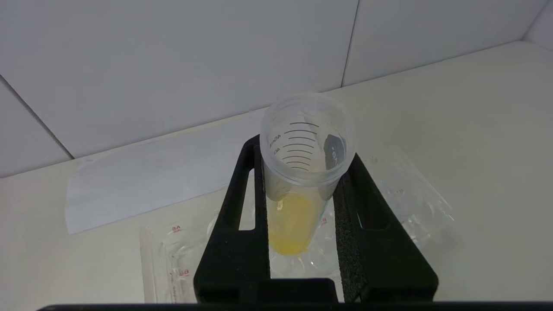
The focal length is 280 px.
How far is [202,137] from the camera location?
1.250 ft

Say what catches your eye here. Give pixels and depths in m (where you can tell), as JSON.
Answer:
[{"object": "clear tube rack", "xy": [414, 203]}, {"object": "white sheet", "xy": [151, 177], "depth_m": 0.338}]

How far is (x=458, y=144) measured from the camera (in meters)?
0.373

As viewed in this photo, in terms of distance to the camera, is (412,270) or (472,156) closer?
(412,270)

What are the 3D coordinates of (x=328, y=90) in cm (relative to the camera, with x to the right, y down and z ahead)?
(8.9, -10.2, 45.3)

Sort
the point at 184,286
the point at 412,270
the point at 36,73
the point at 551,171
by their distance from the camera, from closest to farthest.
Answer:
1. the point at 412,270
2. the point at 184,286
3. the point at 36,73
4. the point at 551,171

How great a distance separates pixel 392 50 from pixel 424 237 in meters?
0.298

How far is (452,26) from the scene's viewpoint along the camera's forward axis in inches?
17.88

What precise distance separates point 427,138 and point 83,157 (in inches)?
18.36

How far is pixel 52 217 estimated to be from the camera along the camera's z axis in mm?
308

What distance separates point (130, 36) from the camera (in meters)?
0.287

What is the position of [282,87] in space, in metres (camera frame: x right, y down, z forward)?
(0.013, -0.098, 0.413)

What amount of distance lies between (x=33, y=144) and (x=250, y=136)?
26.2cm

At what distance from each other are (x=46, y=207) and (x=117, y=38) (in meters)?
0.209

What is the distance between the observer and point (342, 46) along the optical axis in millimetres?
400

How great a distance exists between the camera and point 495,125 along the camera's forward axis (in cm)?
39.7

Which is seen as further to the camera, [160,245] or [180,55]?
[180,55]

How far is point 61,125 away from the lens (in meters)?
0.328
